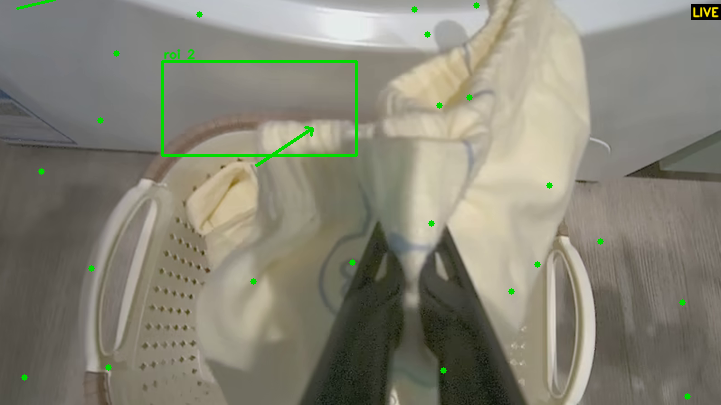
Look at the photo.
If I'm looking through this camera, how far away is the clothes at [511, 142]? about 4.4 inches
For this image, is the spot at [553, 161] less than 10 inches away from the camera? yes
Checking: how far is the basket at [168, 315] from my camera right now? about 13.5 inches
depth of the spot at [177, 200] about 13.2 inches
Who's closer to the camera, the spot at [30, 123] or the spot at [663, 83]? the spot at [663, 83]
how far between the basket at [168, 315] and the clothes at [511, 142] about 12.1 inches
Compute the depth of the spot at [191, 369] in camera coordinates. about 14.7 inches
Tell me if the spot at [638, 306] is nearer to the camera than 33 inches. yes
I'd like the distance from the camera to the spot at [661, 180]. about 19.2 inches
